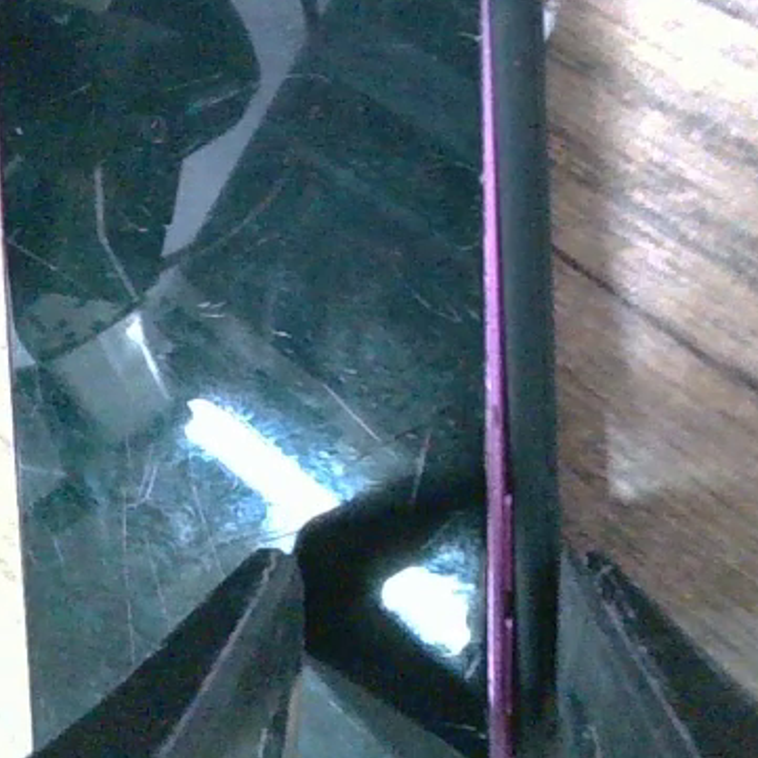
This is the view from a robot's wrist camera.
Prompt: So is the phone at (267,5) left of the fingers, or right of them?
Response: Left.

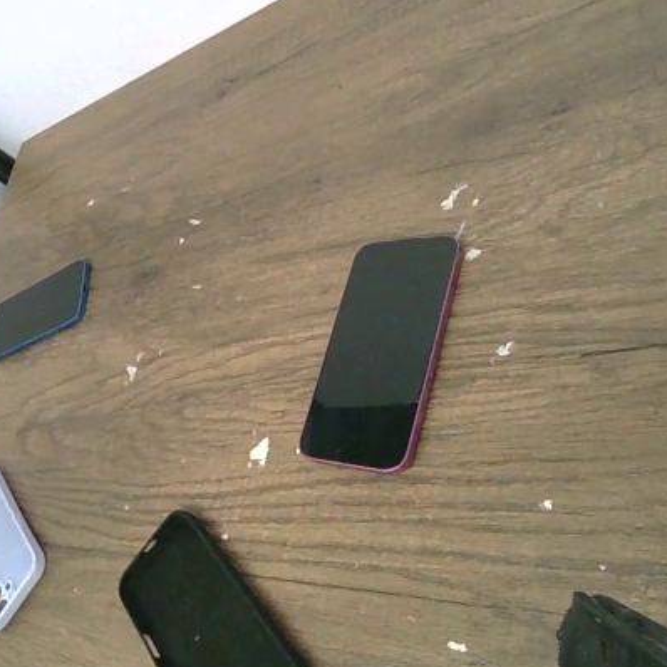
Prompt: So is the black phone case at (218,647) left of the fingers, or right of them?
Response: Left.

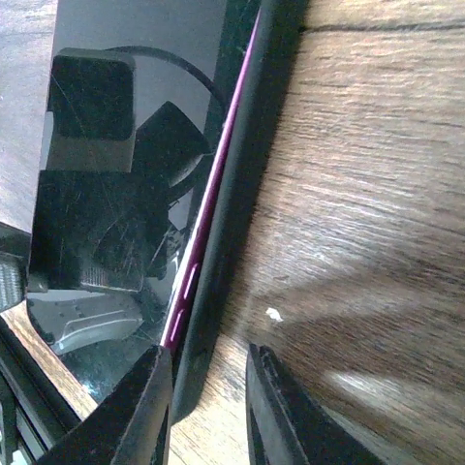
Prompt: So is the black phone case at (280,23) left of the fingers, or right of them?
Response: Right.

